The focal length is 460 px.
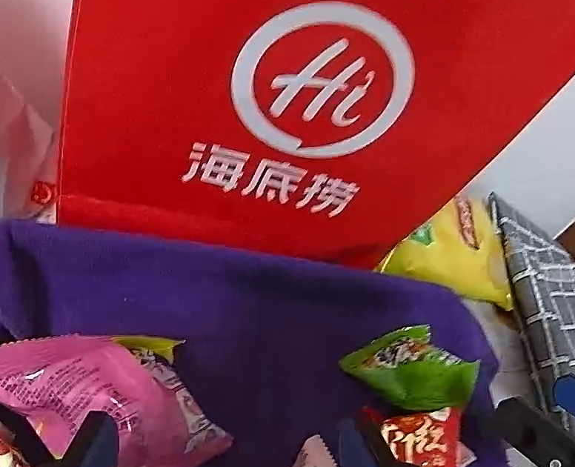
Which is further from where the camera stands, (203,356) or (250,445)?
(203,356)

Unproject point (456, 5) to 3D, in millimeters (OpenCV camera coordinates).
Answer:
(74, -99, 169)

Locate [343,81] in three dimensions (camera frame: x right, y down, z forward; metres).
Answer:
(0.026, -0.069, 0.198)

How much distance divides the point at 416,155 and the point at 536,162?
0.330 m

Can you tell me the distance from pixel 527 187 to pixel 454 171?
32.9 cm

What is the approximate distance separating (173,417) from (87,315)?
10.0cm

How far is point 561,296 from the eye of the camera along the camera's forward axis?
1.561 feet

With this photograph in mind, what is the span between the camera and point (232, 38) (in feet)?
0.574

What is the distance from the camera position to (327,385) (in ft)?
0.917

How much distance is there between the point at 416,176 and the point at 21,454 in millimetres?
245

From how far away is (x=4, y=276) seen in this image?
7.81 inches

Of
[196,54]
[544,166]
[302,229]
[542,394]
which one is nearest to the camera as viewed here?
[196,54]

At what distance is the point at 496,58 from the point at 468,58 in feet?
0.048

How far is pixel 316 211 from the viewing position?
26.4 centimetres

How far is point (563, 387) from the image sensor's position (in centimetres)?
20.5

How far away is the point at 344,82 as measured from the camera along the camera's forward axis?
199mm

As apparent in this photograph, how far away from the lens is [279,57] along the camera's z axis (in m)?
0.185

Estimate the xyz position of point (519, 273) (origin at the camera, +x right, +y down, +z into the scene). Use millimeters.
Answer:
(222, 31, 395)

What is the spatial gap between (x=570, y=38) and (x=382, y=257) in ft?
0.643

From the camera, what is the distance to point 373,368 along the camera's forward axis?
0.933ft

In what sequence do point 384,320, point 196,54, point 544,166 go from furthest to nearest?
point 544,166 > point 384,320 > point 196,54

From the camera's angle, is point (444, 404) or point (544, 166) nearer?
point (444, 404)

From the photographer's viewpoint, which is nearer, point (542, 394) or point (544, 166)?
point (542, 394)
